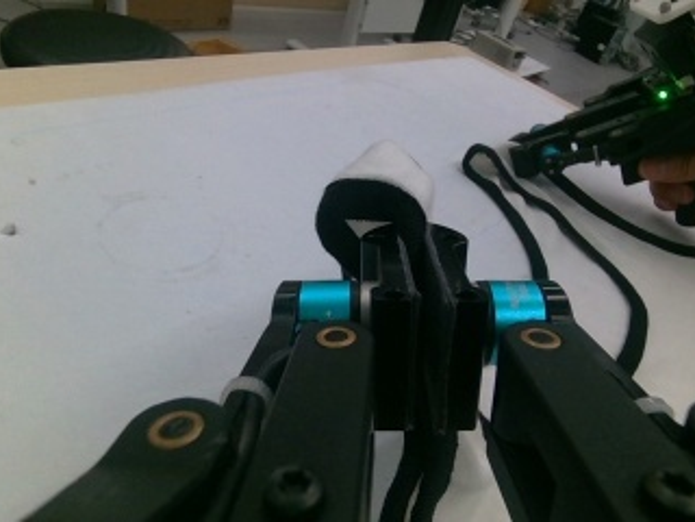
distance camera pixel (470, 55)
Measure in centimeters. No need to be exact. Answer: approximately 58 centimeters
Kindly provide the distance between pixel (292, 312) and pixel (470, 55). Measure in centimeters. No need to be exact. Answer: approximately 58 centimeters
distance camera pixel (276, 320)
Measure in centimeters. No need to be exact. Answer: approximately 9 centimeters
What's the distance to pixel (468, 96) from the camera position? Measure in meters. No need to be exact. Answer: approximately 0.46 meters
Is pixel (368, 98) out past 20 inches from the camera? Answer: nope
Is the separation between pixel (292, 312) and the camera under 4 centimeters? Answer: nope
